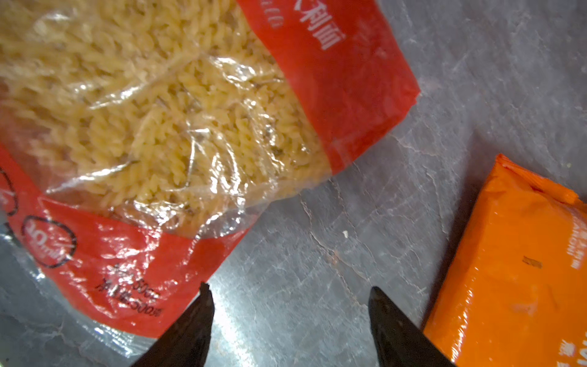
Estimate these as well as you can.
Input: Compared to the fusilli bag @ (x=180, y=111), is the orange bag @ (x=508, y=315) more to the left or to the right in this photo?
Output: right
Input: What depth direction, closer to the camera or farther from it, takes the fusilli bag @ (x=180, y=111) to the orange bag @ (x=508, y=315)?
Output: farther
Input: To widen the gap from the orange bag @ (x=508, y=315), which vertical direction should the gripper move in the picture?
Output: up
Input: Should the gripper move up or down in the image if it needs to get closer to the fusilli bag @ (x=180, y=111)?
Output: up
